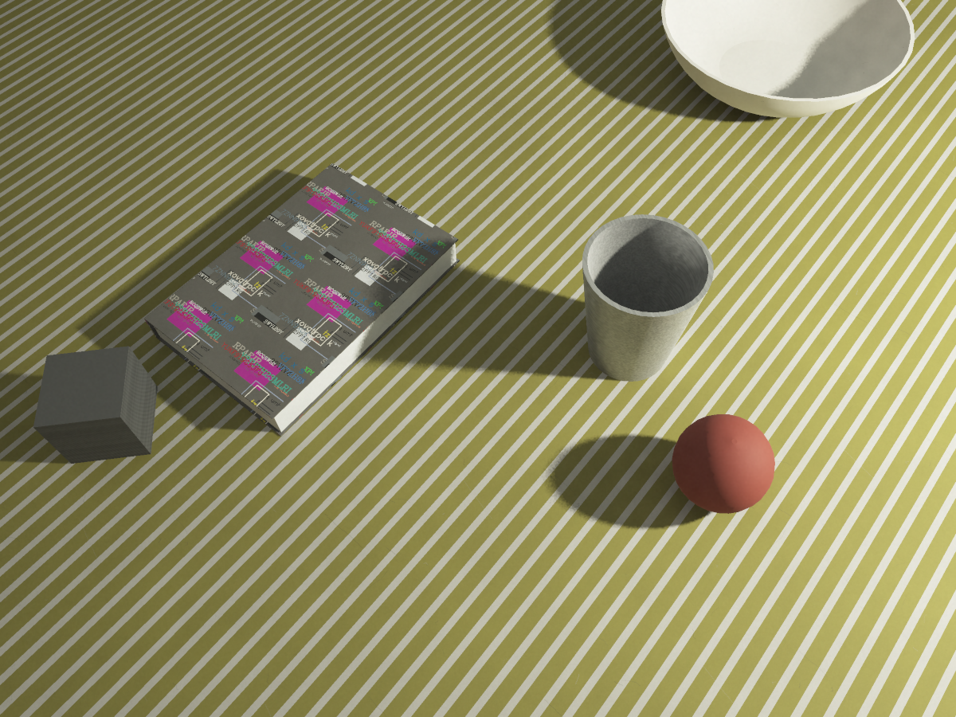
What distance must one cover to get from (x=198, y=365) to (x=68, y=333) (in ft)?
0.34

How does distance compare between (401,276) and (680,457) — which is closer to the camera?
(680,457)

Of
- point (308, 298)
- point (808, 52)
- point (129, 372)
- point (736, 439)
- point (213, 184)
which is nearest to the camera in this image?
point (736, 439)

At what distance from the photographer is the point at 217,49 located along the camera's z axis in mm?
729

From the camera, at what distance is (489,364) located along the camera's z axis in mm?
548

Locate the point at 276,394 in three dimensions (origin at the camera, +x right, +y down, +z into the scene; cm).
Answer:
(-12.5, 2.2, 51.2)

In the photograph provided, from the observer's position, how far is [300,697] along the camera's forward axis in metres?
0.44

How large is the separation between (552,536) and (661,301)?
0.555ft

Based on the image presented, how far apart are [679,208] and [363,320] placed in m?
0.25

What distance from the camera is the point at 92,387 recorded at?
0.49 m

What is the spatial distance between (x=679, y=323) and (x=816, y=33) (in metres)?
0.39

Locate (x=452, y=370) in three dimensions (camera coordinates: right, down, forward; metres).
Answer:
(-0.017, 0.008, 0.546)

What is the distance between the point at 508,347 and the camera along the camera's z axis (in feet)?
1.82

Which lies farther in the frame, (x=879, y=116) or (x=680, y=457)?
(x=879, y=116)

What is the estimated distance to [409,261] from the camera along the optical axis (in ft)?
1.85

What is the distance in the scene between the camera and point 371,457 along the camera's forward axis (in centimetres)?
51.4

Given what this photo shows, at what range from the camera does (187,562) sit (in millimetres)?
481
